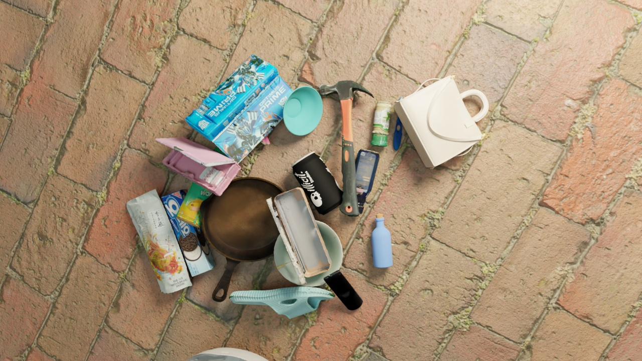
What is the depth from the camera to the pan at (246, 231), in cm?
117.7
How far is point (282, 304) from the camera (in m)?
1.13
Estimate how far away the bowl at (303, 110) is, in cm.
114.4
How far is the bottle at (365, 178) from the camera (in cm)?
114.1
